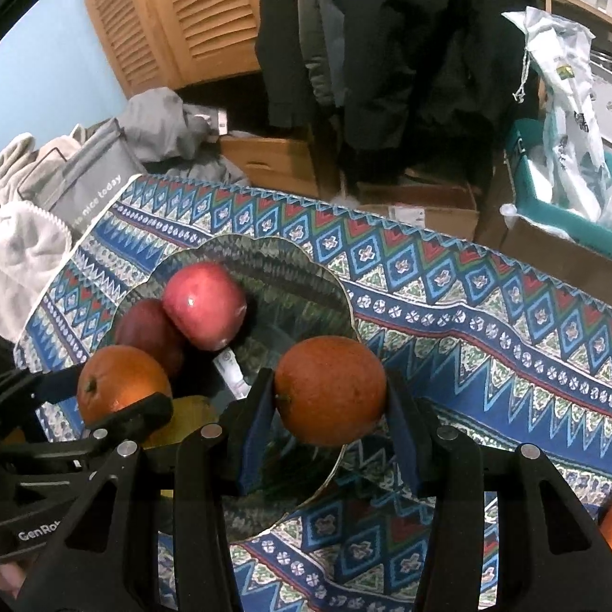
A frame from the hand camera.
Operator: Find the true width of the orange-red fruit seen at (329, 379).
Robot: Probably around 0.041 metres.
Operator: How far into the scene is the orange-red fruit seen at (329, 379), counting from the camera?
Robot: The orange-red fruit seen at (329, 379) sits about 0.099 metres away.
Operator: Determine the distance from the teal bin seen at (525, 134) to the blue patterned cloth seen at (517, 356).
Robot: ~0.435 metres
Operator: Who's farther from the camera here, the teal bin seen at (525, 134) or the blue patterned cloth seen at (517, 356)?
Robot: That's the teal bin.
